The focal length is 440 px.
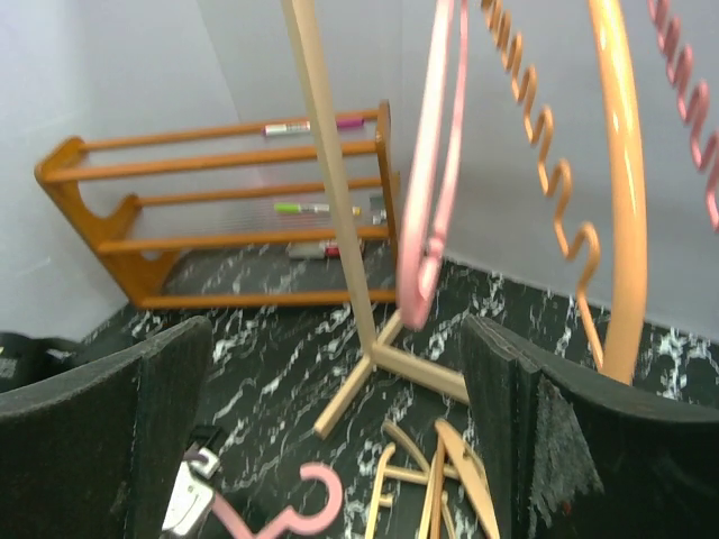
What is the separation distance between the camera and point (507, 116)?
58.9 cm

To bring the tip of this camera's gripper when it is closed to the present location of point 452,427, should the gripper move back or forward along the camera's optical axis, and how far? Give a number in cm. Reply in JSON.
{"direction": "forward", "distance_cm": 39.9}

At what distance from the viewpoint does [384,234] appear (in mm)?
624

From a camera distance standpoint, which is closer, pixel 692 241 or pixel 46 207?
pixel 692 241

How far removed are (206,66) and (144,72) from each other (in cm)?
12.3

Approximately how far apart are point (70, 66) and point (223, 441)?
24.28 inches

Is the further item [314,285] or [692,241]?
[314,285]

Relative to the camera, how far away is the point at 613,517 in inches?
2.76

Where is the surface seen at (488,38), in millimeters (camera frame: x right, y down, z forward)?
(158, -291, 543)

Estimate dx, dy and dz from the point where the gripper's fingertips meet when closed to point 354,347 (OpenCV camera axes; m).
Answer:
(-0.001, 0.098, 0.537)

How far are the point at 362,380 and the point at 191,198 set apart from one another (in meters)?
0.44

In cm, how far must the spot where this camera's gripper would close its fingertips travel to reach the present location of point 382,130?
43.2

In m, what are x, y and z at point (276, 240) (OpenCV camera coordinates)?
(-0.123, -0.048, 0.651)

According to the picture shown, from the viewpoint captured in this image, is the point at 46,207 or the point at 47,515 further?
the point at 46,207

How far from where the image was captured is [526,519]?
0.10m

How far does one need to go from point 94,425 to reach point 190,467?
1.126 feet

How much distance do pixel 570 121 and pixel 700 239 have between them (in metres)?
0.22

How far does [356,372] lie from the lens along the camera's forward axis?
2.053 feet

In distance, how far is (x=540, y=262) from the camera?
696 mm

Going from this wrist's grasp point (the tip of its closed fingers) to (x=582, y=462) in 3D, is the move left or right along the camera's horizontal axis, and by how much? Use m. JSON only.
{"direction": "right", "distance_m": 0.046}

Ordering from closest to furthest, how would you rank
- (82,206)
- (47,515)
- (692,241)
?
(47,515)
(692,241)
(82,206)

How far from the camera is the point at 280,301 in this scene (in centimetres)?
75.2

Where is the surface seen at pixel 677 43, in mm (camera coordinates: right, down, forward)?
(320, -232, 440)

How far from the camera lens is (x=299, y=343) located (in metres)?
0.71

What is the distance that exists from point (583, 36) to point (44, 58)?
731 millimetres

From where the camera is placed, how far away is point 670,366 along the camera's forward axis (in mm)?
582

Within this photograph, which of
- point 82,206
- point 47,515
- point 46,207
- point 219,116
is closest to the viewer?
point 47,515
